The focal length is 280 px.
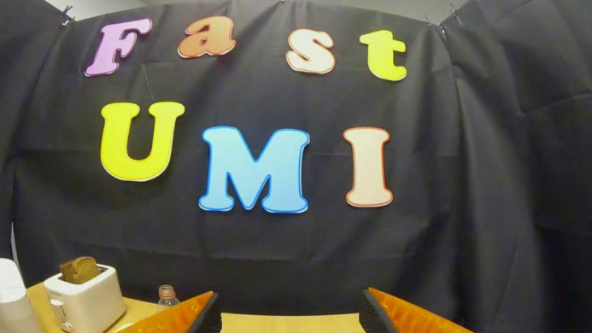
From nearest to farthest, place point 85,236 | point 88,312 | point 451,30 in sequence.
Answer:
point 88,312, point 85,236, point 451,30

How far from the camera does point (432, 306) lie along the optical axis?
69.7 cm

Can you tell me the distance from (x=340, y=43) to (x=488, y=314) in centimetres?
121.0

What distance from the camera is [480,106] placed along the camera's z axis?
811mm

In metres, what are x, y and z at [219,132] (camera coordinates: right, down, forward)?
(-0.251, -0.129, 0.879)

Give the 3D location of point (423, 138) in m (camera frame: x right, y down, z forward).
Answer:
(0.465, -0.119, 0.922)

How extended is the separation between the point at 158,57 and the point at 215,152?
0.51 metres

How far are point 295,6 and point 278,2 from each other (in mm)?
79

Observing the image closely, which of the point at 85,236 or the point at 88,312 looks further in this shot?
the point at 85,236

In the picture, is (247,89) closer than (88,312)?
No

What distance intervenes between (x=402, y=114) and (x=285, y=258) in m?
0.71

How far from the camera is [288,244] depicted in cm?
83.1

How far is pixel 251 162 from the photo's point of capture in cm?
87.5

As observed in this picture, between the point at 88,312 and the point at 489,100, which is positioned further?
the point at 489,100

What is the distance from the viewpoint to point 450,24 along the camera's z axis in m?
1.00

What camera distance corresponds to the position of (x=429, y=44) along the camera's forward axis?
40.28 inches

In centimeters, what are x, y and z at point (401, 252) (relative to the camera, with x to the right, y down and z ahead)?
(35.5, 31.9, 82.1)

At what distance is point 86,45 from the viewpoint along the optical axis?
2.758ft

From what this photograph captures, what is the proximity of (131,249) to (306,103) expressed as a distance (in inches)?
32.96

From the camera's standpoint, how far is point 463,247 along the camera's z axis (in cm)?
71.2

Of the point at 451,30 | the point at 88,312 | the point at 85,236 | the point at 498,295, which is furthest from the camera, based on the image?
the point at 451,30

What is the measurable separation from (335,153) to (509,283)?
75.4cm

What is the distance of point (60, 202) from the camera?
0.74 meters
